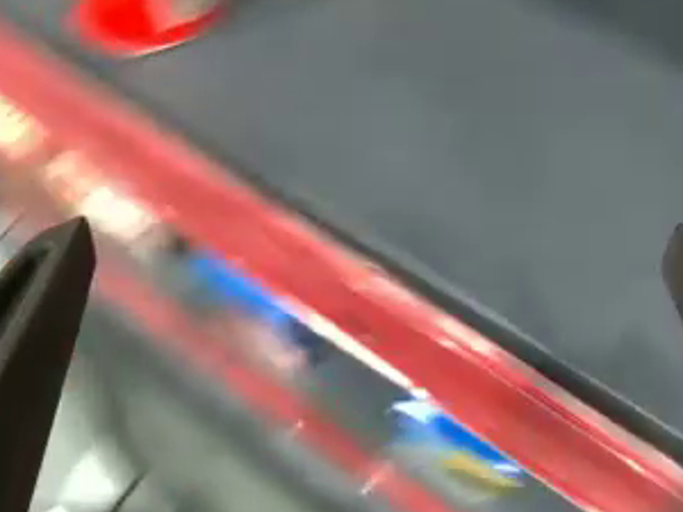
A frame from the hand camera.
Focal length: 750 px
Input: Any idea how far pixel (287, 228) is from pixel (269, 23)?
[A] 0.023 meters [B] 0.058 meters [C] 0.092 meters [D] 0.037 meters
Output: C
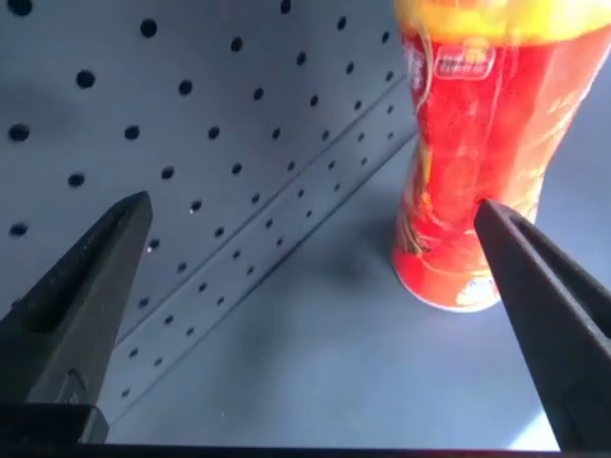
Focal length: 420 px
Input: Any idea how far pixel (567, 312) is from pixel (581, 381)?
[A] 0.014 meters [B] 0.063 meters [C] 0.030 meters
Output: A
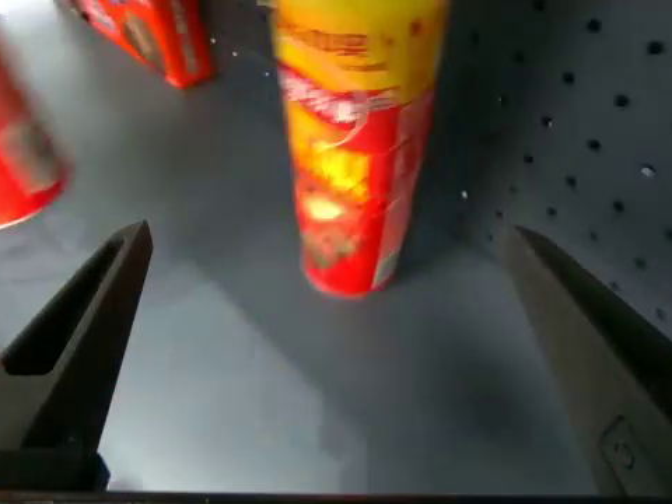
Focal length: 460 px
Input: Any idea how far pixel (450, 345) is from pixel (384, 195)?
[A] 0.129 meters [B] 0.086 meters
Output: A
